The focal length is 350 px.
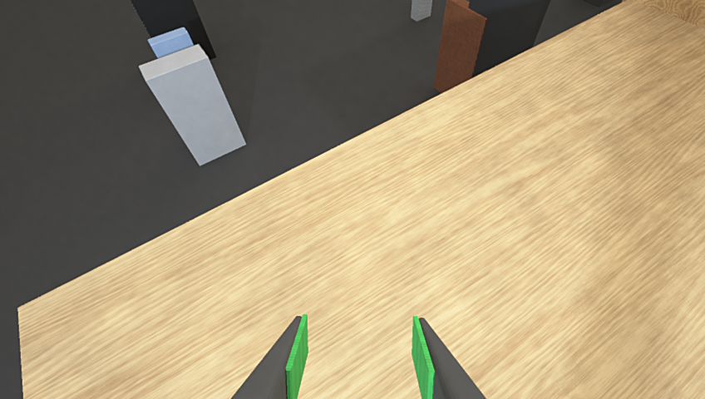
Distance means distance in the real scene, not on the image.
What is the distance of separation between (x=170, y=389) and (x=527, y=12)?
1.61 m

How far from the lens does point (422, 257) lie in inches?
17.77

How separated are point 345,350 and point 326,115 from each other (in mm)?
1715

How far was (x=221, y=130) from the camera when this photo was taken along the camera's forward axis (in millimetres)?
1733

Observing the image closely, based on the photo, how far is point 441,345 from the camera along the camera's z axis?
0.328ft

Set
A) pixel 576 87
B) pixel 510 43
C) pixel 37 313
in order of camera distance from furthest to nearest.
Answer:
1. pixel 510 43
2. pixel 576 87
3. pixel 37 313

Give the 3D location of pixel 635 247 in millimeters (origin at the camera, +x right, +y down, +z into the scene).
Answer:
(358, 60, 442)

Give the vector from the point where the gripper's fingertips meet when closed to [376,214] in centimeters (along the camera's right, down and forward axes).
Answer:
(3.1, -2.5, 37.2)

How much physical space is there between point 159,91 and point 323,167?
48.53 inches

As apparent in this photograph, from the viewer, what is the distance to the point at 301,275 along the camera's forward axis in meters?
0.45

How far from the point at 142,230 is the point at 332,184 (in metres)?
1.43

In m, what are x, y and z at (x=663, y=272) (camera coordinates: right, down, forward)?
(0.375, 0.088, 0.421)

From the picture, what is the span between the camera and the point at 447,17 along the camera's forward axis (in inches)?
67.15

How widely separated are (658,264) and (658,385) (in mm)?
145

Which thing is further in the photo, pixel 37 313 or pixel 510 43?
pixel 510 43

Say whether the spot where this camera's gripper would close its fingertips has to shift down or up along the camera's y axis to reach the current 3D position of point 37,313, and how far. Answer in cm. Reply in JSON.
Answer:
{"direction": "down", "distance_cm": 9.7}

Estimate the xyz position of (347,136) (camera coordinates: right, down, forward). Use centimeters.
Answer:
(-2.9, -33.6, 187.2)

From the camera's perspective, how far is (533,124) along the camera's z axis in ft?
1.89

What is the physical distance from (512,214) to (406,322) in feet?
0.69

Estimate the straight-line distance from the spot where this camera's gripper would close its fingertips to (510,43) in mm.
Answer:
1677

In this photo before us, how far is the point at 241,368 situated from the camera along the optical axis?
388 millimetres

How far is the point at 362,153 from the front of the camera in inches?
22.10

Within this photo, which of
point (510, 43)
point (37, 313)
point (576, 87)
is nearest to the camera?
point (37, 313)

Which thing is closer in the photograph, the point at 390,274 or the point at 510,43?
the point at 390,274

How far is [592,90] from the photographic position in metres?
0.61
